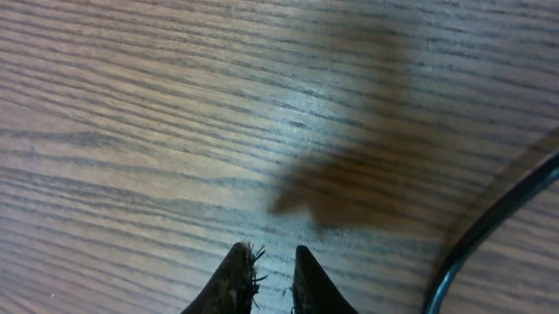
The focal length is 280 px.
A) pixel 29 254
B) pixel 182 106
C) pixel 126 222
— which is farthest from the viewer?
pixel 29 254

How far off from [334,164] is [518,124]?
5.7 centimetres

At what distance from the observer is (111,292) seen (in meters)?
0.15

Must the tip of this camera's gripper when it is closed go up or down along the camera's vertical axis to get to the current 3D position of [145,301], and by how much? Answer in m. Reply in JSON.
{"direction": "down", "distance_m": 0.040}

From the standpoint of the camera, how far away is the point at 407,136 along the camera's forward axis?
0.09m

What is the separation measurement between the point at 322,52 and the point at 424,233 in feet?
0.24

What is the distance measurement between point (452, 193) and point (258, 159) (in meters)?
0.07

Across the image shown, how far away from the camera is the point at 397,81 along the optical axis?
90 mm

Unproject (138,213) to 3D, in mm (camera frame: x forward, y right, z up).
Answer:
(131, -65, -27)

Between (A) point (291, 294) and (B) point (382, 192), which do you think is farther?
(A) point (291, 294)

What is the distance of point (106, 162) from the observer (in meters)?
0.13

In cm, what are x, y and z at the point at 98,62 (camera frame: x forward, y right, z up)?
(11.7, -7.5, 3.9)

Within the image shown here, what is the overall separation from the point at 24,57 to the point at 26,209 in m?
0.08

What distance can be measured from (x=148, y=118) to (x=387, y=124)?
0.09m

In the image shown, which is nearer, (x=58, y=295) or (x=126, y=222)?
(x=126, y=222)

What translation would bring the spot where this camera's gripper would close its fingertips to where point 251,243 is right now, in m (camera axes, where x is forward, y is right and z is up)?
(0.025, -0.011, -0.002)

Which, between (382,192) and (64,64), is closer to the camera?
(382,192)

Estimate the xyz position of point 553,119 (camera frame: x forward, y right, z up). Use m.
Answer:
(0.082, 0.081, 0.010)

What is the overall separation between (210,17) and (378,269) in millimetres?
112

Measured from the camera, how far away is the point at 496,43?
0.08 m

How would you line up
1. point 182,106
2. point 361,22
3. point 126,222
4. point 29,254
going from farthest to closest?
point 29,254
point 126,222
point 182,106
point 361,22

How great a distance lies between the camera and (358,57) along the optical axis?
92 millimetres

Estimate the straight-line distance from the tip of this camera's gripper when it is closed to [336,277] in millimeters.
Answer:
33

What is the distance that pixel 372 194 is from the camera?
10.1 centimetres

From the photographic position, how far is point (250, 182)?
0.11m

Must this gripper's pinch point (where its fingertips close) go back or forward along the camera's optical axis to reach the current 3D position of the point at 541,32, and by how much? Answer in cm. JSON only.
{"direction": "back", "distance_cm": 1.7}

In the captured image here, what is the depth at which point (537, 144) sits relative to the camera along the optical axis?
0.277 ft
